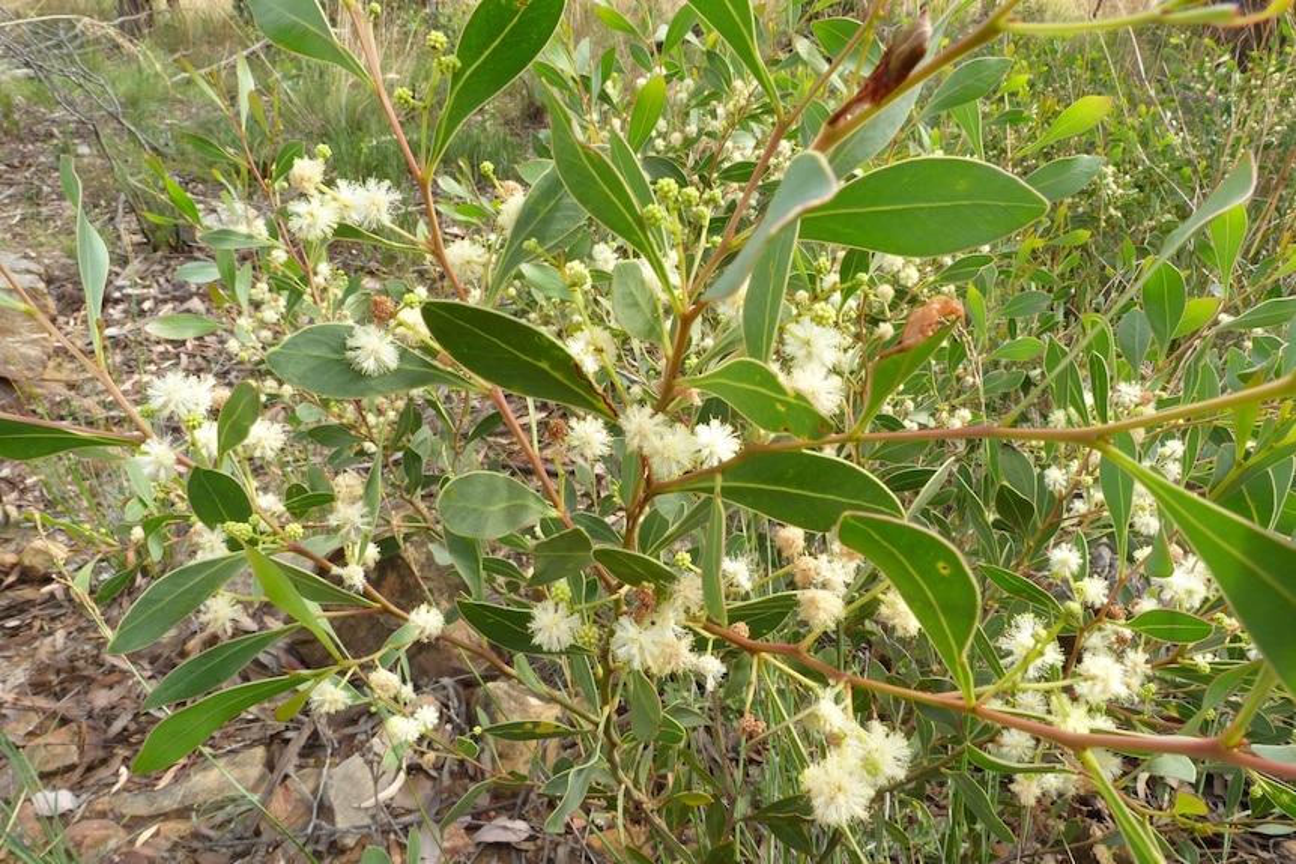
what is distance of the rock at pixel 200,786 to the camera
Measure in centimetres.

68.4

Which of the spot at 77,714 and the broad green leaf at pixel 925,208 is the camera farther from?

spot at 77,714

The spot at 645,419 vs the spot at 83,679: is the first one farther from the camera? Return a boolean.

false

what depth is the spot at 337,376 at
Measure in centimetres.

34.3

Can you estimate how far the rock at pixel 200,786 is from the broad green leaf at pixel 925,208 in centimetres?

67.0

